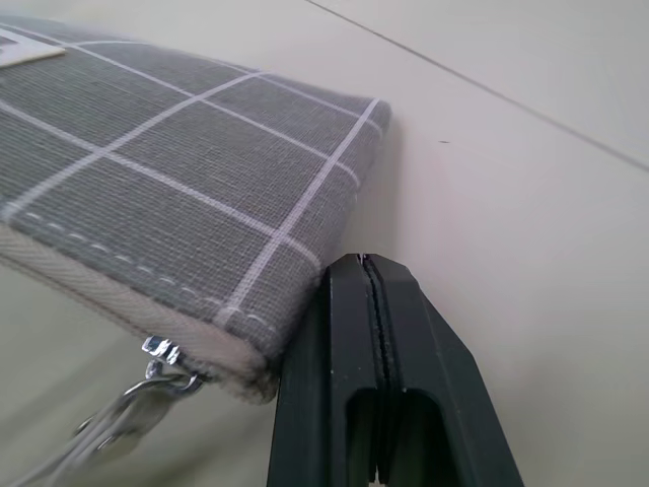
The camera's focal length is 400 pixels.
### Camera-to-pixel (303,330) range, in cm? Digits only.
6.7

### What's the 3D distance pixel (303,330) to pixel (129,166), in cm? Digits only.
5.0

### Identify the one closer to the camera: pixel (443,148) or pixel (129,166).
pixel (129,166)

